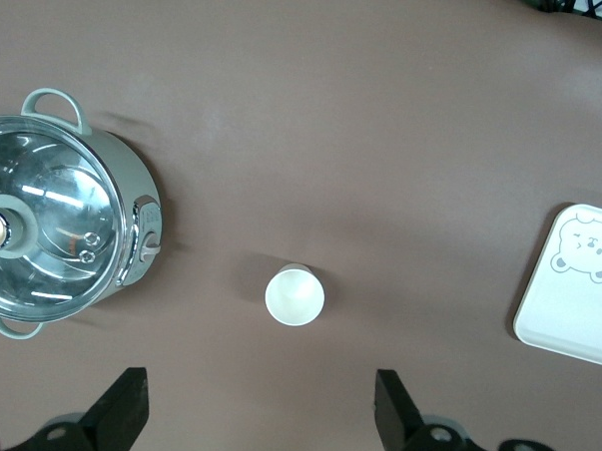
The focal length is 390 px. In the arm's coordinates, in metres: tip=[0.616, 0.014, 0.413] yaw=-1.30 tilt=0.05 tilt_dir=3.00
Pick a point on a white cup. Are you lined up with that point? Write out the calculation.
White cup: at (295, 293)
Spot straight below the gripper: (285, 247)
Error right in the picture ~ 0.014 m
Error up in the picture ~ -0.052 m
Picture right, in the arm's axes = (cos(yaw), sin(yaw)) = (cos(-1.30), sin(-1.30)) = (0.267, -0.964)
Picture up, in the arm's axes = (-sin(yaw), cos(yaw)) = (0.964, 0.267)
Move = error right * picture right + error up * picture up = 0.014 * (0.267, -0.964) + (-0.052) * (0.964, 0.267) = (-0.046, -0.027) m
Target = tip + move = (0.616, 0.014) + (-0.046, -0.027) = (0.570, -0.013) m
Length of the move = sqrt((-0.046)**2 + (-0.027)**2) = 0.053 m
Lined up (within 0.02 m)? 0.053 >= 0.02, so no
